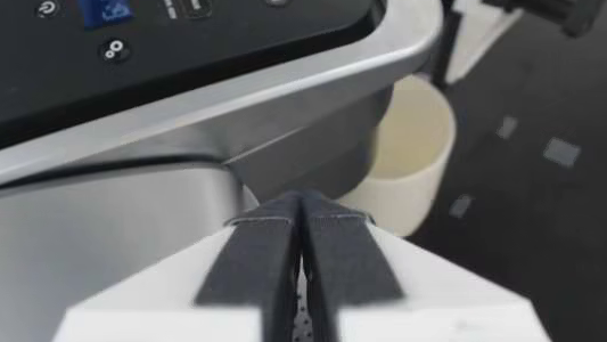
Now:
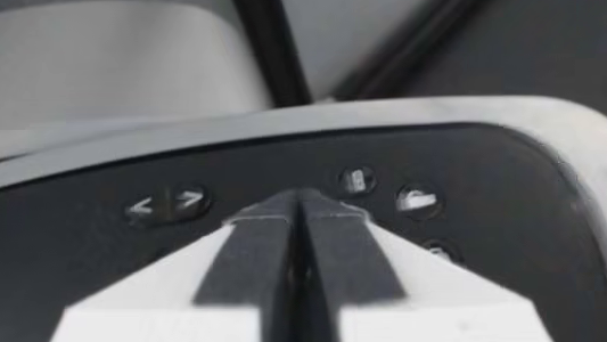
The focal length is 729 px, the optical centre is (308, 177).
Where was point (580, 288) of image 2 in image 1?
out of view
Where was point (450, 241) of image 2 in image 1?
out of view
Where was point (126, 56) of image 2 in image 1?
out of view
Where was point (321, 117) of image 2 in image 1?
out of view
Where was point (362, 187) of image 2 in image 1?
out of view
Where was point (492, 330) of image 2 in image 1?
on the gripper
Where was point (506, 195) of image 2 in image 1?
out of view
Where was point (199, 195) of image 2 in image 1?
out of view
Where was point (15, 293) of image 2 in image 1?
out of view
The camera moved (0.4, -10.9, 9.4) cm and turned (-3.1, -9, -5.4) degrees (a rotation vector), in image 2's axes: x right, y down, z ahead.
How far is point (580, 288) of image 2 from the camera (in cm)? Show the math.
In image 1: out of view, so can't triangulate
Depth ≈ 16.2 cm
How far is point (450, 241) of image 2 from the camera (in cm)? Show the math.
In image 1: out of view, so can't triangulate
Depth ≈ 16.6 cm
